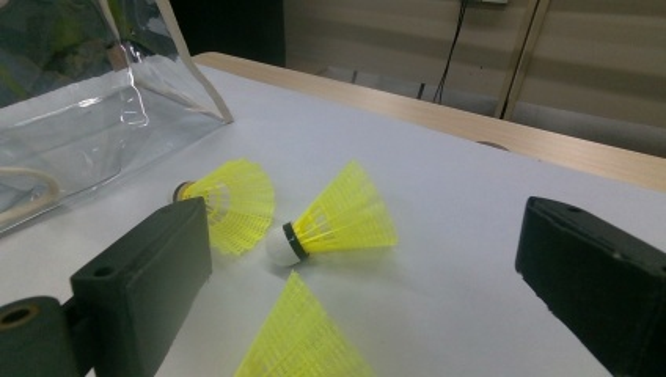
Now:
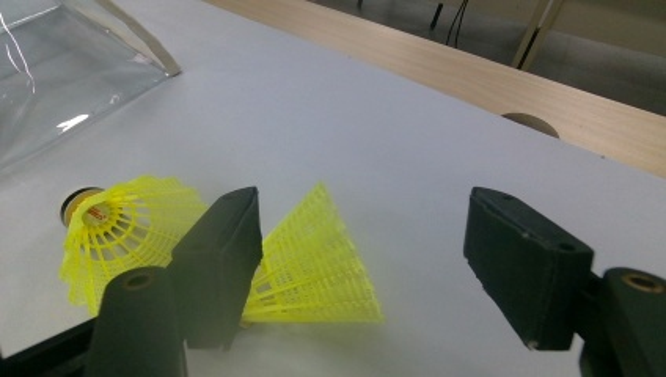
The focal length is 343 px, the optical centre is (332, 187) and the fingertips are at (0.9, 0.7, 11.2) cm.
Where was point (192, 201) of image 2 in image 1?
[264, 182]
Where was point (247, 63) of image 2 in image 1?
[281, 114]
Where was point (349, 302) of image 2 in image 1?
[376, 234]
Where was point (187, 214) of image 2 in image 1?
[259, 193]
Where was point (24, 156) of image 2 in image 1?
[131, 173]
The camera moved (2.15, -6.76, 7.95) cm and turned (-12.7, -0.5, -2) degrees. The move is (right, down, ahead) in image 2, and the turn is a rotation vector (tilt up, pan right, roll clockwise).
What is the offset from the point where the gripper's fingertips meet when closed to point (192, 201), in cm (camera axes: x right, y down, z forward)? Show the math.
In image 1: (264, 182)
Lens distortion: small
Without the rotation = (264, 182) rotated by (12.7, 0.5, 2) degrees = (267, 102)
Disparity in y = 102 - 201 = -99 px
Pixels from centre = 102 - 187 = -85 px
Depth = (focal length · move down - pixels from centre · move ahead) / disparity = (343 · (-6.76) - (-85) · 7.95) / (-99) = (-2318.68 - (-675.75)) / (-99) = -1642.93 / (-99) = 16.6 cm
Right of the camera = (x - centre x) · depth / focal length = (192 - 332) · 16.6 / 343 = -6.8 cm
Down from the camera = (y - centre y) · depth / focal length = (201 - 187) · 16.6 / 343 = 0.7 cm
From the fingertips = (right, down, depth) - fingertips = (-6.8, 0.7, 16.6) - (0.9, 0.7, 11.2) = (-7.7, 0.0, 5.4) cm
Between the fingers? no
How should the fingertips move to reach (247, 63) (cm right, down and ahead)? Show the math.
In image 1: (281, 114)
Lens distortion: small
Without the rotation = (281, 114) rotated by (12.7, 0.5, 2) degrees = (284, 27)
Disparity in x = 284 - 247 = 37 px
Pixels from centre = 284 - 332 = -48 px
Depth = (focal length · move right - pixels from centre · move ahead) / disparity = (343 · 2.15 - (-48) · 7.95) / 37 = (737.45 - (-381.6)) / 37 = 1119.05 / 37 = 30.2 cm
Right of the camera ≈ -7.6 cm
Down from the camera ≈ -11.1 cm
From the fingertips = (right, down, depth) - fingertips = (-7.6, -11.1, 30.2) - (0.9, 0.7, 11.2) = (-8.5, -11.8, 19.0) cm
Between the fingers? no
